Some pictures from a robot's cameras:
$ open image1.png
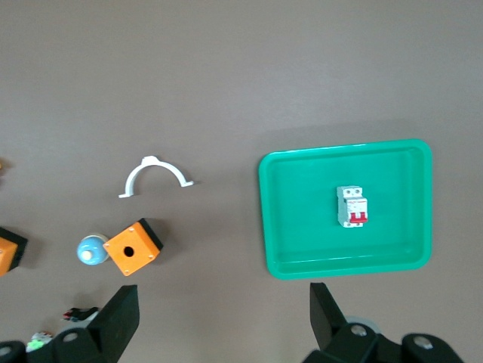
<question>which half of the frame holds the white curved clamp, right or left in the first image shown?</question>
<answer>left</answer>
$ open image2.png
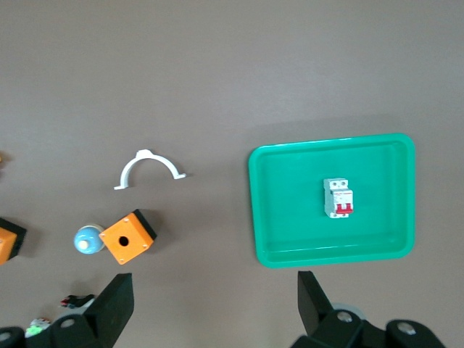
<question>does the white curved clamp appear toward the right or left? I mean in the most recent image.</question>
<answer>left</answer>
